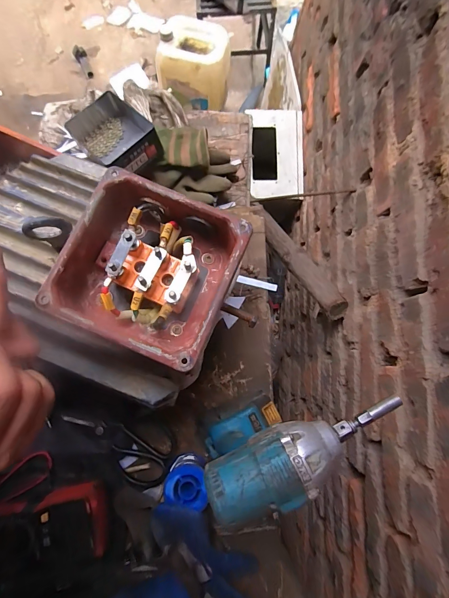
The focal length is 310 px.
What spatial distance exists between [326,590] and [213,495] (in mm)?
707

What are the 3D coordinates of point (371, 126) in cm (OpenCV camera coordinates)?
(29.0, -34.1, 62.1)

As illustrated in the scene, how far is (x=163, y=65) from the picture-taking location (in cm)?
121.8

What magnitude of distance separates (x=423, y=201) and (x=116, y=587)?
0.67 m

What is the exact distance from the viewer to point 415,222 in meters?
0.47

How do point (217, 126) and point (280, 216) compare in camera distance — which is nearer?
point (217, 126)

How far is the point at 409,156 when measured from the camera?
0.49 metres

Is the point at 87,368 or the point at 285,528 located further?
the point at 285,528

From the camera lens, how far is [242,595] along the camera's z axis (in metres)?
0.44

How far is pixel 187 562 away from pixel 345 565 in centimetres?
41.8

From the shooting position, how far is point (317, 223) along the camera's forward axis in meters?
0.90

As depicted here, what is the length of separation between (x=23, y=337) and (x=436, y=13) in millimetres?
659

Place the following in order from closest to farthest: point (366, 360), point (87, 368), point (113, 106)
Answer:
1. point (87, 368)
2. point (113, 106)
3. point (366, 360)

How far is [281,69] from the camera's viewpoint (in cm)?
124.0

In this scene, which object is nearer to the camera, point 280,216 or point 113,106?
point 113,106

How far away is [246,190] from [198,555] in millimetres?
577

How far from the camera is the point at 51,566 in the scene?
0.39 m

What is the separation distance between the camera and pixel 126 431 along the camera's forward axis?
0.47 metres

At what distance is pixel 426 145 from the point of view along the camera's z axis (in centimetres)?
45.8

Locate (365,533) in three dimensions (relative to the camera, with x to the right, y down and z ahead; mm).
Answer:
(247, 412, 559)

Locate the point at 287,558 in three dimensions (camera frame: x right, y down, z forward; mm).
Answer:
(194, 809, 985)

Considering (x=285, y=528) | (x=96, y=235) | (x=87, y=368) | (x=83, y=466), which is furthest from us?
(x=285, y=528)

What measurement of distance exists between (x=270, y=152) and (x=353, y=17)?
513mm
